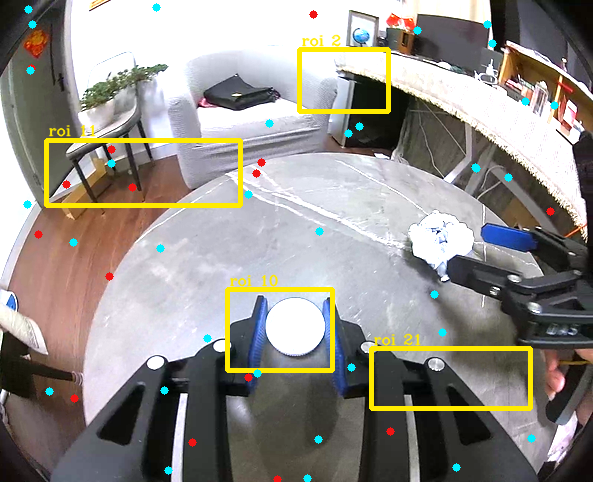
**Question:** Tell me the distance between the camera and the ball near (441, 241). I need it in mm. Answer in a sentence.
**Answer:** The range from the camera to the ball near (441, 241) is 145 millimeters.

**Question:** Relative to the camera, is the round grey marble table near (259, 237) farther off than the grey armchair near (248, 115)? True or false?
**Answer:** false

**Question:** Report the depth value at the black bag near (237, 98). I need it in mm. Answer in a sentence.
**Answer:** The distance from the camera to the black bag near (237, 98) is 828 millimeters.

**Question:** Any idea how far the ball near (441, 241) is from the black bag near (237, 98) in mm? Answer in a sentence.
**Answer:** Going straight from the ball near (441, 241) to the black bag near (237, 98) covers 1004 millimeters.

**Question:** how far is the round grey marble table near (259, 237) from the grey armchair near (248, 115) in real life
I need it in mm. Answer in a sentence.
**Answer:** The grey armchair near (248, 115) and the round grey marble table near (259, 237) sit about 829 millimeters from each other.

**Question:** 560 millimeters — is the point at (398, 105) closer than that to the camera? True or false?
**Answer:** false

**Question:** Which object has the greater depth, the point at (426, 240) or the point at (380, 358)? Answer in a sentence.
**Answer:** Of the point at (426, 240) and the point at (380, 358), the more distant from the viewpoint is the point at (426, 240).

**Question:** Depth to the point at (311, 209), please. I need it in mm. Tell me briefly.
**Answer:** The point at (311, 209) sits 203 millimeters from the camera.

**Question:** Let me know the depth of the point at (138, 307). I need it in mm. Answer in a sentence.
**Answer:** Seen from the camera, the point at (138, 307) lies at a depth of 131 millimeters.

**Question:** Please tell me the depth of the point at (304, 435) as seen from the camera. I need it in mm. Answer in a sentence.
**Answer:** The point at (304, 435) appears at a camera distance of 91 millimeters.

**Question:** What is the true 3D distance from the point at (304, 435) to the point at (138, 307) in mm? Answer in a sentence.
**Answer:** The 3D distance between the point at (304, 435) and the point at (138, 307) comes to 137 millimeters.

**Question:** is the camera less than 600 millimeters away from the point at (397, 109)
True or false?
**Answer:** false

